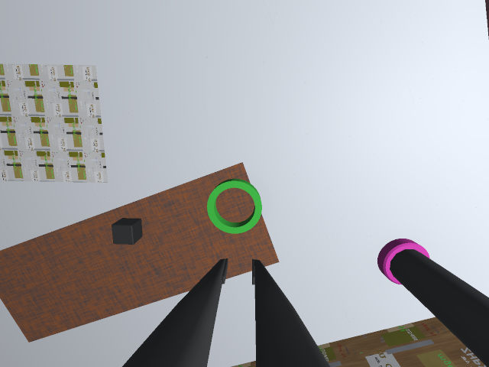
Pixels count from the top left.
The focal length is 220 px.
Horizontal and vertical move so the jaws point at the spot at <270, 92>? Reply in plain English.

You'd go 4.1 centimetres to the right and 16.1 centimetres up.

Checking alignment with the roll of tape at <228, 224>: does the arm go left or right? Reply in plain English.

Left for the roll of tape at <228, 224>.

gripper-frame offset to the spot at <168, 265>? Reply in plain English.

16.4 centimetres to the left, 17.7 centimetres down and 27.0 centimetres forward in the hand's frame.

